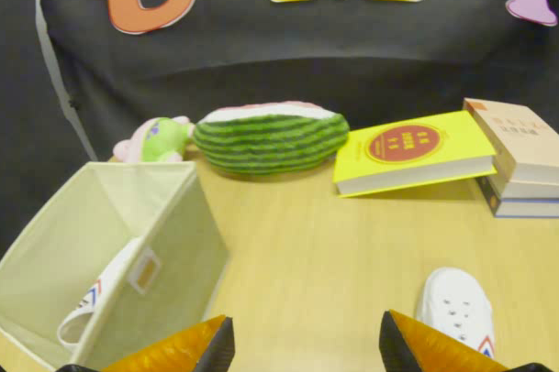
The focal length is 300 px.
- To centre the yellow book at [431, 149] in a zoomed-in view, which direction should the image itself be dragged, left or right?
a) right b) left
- b) left
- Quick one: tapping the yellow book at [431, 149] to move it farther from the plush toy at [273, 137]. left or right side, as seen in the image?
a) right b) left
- b) left
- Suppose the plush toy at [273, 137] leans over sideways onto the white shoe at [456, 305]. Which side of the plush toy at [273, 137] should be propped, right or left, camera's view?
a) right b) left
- a) right
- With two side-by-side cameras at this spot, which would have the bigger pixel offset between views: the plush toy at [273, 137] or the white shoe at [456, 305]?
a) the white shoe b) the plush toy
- a) the white shoe
